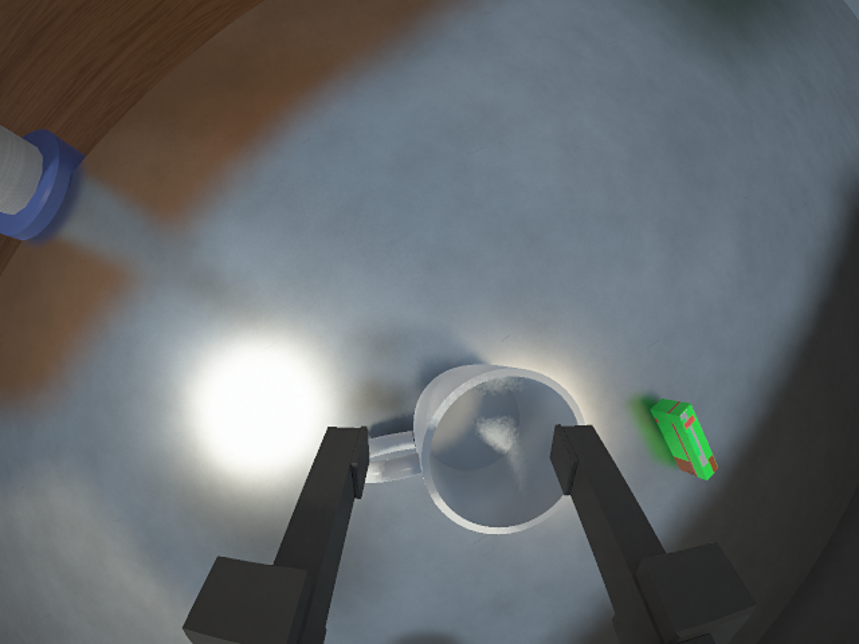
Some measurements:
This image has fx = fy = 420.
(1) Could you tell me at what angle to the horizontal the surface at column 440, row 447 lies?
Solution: 0 degrees
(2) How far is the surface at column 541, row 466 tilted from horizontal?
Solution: 89 degrees
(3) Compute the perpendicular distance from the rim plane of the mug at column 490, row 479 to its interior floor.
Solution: 80 mm
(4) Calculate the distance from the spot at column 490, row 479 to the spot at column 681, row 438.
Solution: 137 mm
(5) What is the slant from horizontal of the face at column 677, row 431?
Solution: 89 degrees
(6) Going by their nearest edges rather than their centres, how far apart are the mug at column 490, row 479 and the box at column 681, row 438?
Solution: 96 mm
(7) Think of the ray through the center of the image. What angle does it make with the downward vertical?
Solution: 7 degrees
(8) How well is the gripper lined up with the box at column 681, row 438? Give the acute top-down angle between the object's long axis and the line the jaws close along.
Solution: 56 degrees
